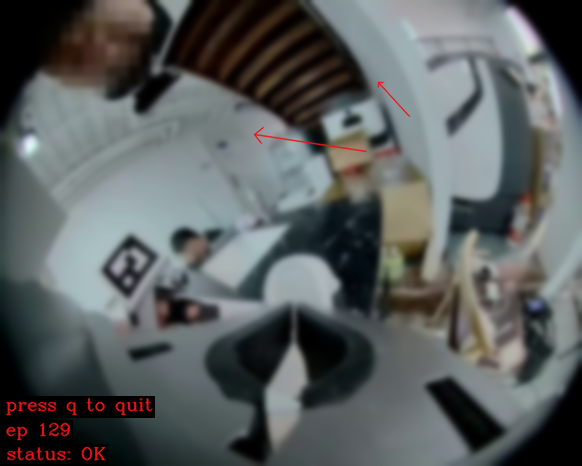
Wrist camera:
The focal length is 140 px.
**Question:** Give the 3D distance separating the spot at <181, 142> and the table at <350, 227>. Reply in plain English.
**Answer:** Between the spot at <181, 142> and the table at <350, 227>, the distance is 9.9 ft.

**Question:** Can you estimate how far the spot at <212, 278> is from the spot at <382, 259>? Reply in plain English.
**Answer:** As the crow flies, the spot at <382, 259> to the spot at <212, 278> is 1.6 ft.

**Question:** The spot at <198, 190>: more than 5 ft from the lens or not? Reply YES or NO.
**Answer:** YES

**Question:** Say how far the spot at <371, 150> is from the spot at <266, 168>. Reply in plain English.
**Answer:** The spot at <371, 150> and the spot at <266, 168> sit about 8.8 ft from each other.

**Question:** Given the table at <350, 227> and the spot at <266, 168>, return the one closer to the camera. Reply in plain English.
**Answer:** Between the table at <350, 227> and the spot at <266, 168>, the lens is nearest to the table at <350, 227>.

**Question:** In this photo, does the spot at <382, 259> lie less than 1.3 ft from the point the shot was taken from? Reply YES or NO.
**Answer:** YES

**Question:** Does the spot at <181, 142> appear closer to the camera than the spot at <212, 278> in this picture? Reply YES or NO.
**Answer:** NO

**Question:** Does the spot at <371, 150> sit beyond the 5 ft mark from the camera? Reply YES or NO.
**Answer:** NO

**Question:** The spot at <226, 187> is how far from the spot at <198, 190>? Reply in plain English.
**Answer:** The estimated distance from the spot at <226, 187> to the spot at <198, 190> is 1.8 ft.

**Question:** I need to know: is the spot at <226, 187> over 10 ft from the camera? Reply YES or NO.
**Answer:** NO

